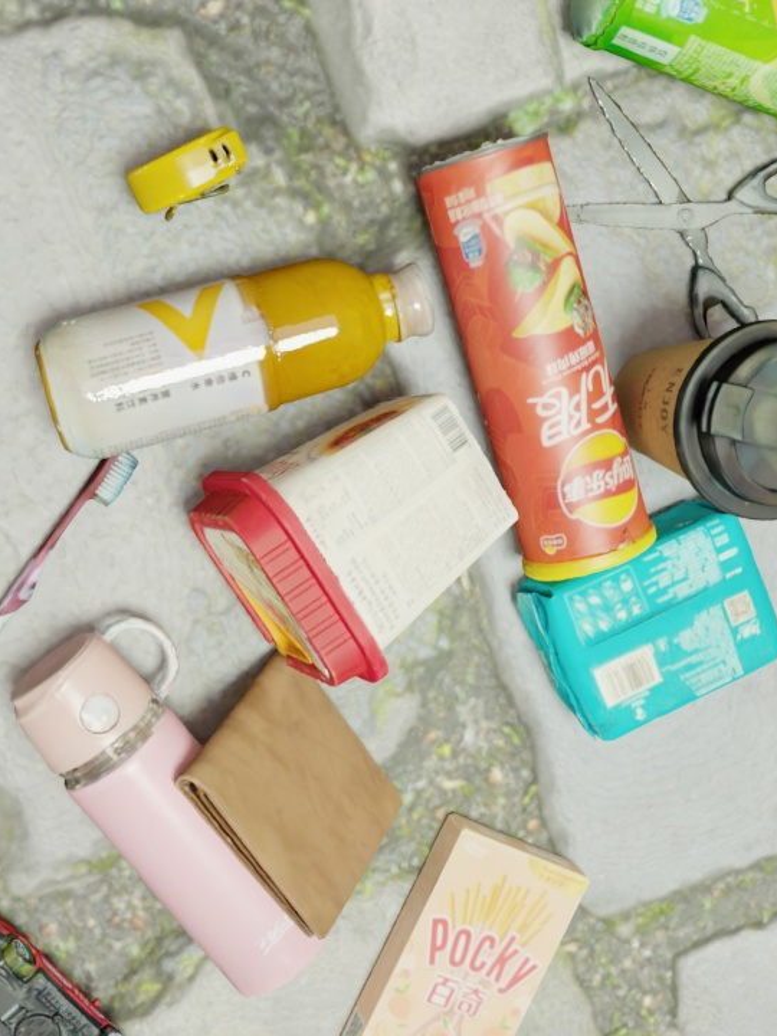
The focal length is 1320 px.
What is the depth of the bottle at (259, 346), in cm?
63.8
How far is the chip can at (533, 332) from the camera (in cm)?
66.7
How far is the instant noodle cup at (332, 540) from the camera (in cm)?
64.7
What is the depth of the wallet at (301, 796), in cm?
67.5
